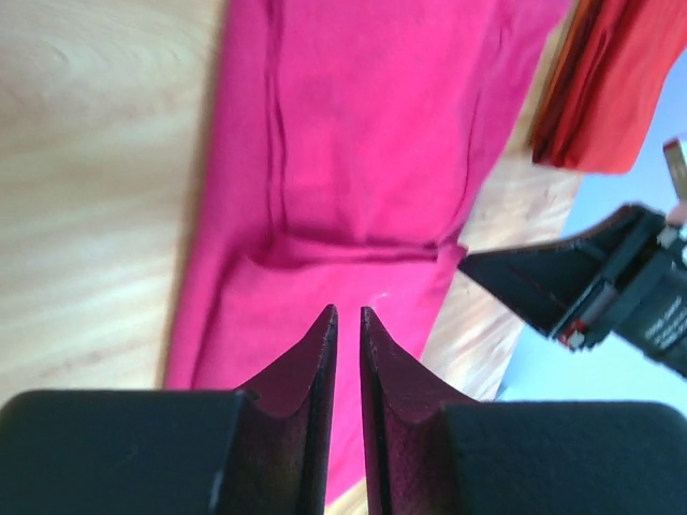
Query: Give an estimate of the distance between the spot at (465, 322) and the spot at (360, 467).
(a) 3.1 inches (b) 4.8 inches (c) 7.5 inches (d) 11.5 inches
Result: (c) 7.5 inches
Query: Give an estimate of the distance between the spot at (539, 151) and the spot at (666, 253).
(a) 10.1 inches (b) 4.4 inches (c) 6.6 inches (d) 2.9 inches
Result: (c) 6.6 inches
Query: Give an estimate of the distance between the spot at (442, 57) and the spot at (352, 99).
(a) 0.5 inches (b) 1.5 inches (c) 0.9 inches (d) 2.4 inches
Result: (d) 2.4 inches
